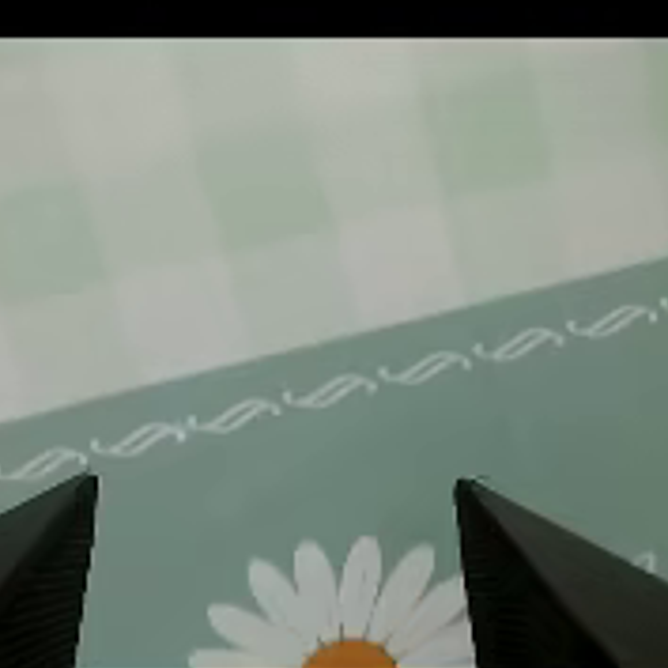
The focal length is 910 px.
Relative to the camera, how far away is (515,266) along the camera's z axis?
0.328 metres

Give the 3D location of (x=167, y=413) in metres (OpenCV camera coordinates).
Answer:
(-0.059, 0.028, 0.317)

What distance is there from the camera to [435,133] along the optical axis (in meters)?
0.319

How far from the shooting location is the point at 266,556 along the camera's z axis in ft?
1.069

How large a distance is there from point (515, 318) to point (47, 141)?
17.4 centimetres

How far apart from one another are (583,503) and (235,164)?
0.177m

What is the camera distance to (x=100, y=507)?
1.039 ft

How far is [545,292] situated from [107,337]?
0.156m

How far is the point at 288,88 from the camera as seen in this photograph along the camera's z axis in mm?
311

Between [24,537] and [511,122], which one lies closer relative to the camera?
[24,537]

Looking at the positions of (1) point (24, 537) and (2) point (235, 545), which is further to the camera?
(2) point (235, 545)

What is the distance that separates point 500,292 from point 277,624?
14.5cm

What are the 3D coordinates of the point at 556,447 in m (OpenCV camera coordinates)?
(0.082, 0.042, 0.337)

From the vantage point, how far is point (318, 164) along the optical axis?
1.033 feet

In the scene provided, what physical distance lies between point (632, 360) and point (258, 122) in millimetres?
160

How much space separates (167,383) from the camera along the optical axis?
1.038ft

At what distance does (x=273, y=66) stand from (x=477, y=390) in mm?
134

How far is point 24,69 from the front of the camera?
30.0cm

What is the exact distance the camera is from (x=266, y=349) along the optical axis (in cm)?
31.9

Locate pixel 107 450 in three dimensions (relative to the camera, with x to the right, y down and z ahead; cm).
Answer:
(-8.0, 4.1, 31.6)
